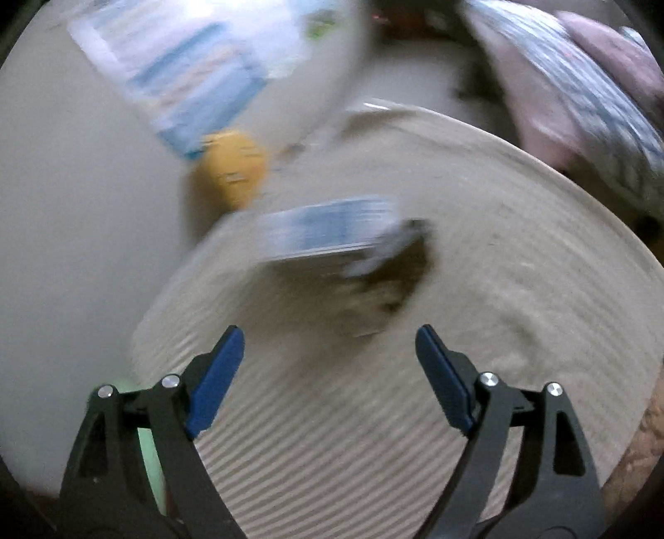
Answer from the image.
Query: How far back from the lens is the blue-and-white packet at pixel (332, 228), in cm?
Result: 18.8cm
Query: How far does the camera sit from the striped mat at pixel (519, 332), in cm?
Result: 14.5cm
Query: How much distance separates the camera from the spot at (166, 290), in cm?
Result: 27.9cm
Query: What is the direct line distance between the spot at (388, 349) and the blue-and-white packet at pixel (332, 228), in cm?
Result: 9.8cm
